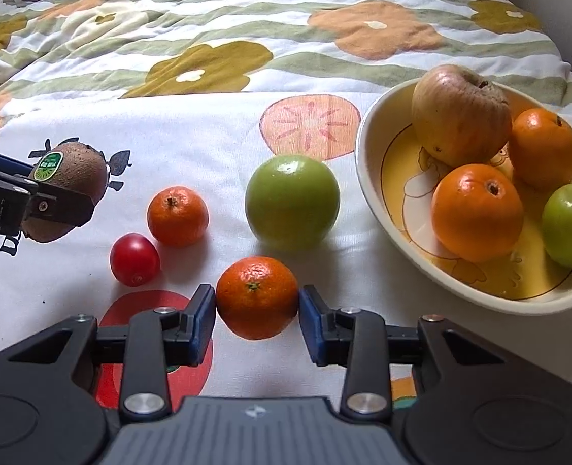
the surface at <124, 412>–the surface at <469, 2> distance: 1105 mm.
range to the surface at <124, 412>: 56 mm.
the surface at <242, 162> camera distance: 271 mm.
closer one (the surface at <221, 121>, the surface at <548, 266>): The surface at <548, 266>.
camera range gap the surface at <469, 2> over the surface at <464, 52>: 132 mm.
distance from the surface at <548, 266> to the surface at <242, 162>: 227 mm.
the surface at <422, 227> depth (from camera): 225 mm.
